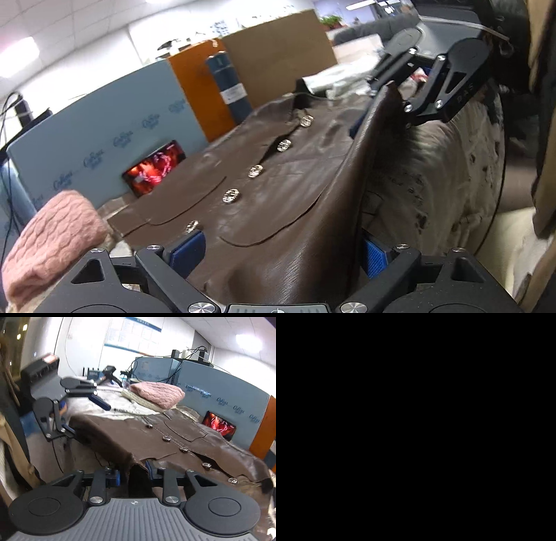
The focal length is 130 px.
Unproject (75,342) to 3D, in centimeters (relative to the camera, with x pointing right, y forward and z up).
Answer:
(-95.0, 156.5, 144.7)

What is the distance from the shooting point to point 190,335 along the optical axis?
2.448m

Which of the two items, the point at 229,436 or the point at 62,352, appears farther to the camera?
the point at 62,352

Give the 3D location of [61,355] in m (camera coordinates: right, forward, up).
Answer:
(-1.164, 1.559, 1.231)

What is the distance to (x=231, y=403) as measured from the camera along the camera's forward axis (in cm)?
41.7

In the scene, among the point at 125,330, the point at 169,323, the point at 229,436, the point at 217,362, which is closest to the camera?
the point at 229,436

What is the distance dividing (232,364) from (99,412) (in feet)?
14.401

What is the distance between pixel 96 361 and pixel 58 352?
2.297 ft

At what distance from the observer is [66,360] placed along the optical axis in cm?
165.3

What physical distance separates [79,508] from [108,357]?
2379 millimetres

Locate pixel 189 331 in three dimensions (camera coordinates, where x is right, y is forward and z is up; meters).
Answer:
(1.460, 2.361, 2.632)

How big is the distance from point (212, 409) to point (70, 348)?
7.059 ft

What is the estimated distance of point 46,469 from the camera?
81.8 cm

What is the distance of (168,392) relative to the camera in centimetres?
49.6

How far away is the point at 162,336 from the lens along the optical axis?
7.134 feet

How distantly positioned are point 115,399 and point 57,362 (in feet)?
1.059

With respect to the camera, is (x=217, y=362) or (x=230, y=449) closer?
(x=230, y=449)

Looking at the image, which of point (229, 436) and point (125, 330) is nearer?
point (229, 436)

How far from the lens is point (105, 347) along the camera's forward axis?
6.074 feet

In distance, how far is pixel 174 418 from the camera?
1.377ft

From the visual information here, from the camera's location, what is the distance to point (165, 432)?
12.74 inches

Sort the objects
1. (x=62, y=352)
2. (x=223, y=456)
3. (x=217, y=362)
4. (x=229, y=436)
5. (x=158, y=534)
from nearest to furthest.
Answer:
(x=158, y=534) < (x=223, y=456) < (x=229, y=436) < (x=62, y=352) < (x=217, y=362)

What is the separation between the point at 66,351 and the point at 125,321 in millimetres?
1210
